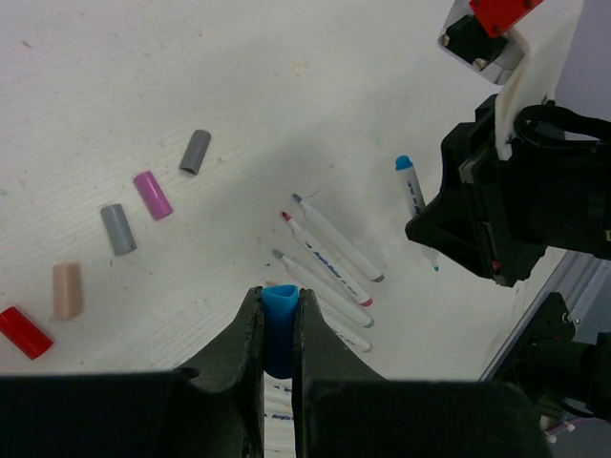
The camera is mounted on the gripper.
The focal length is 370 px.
**Question:** Let me know the depth of the point at (460, 167). Answer in a sentence.
**Answer:** From the lens, the point at (460, 167) is about 7.3 inches away.

**Question:** Please report the distance between the lens and the point at (440, 80). Answer in a sentence.
**Answer:** From the viewpoint of this photo, the point at (440, 80) is 16.2 inches away.

**Question:** What's the z-distance of the point at (389, 258) from the camera? Answer in a sentence.
**Answer:** The image puts the point at (389, 258) at a depth of 13.9 inches.

**Question:** Depth of the point at (32, 215) from the viewer? Answer in a sentence.
**Answer:** The point at (32, 215) appears at a camera distance of 8.3 inches.

**Question:** Along the viewing direction, how far away is the point at (208, 298)? Answer in a sentence.
**Answer:** The range from the camera to the point at (208, 298) is 10.3 inches.

